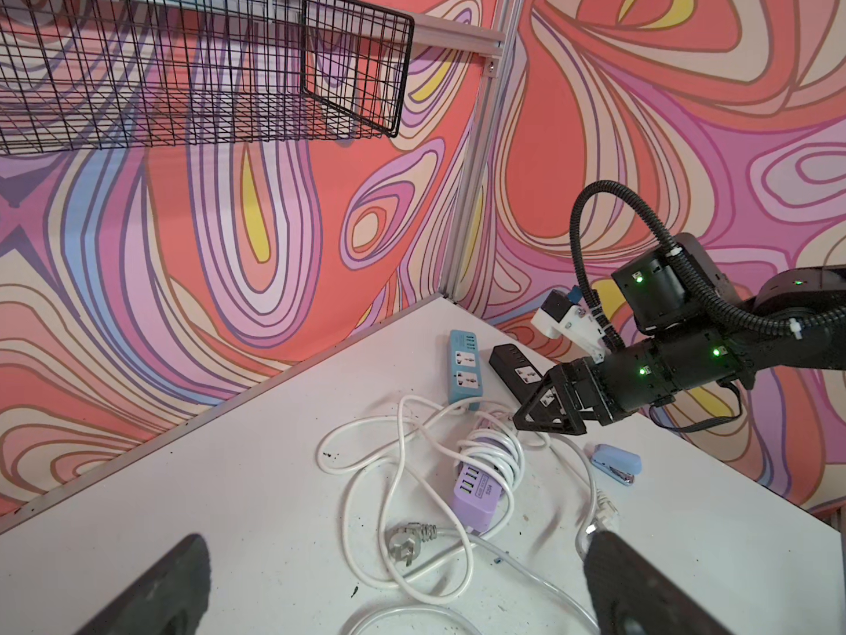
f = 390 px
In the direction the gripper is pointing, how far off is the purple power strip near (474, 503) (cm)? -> 24.2cm
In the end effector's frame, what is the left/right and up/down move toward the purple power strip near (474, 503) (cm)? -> right by 8.5cm, down by 25.7cm
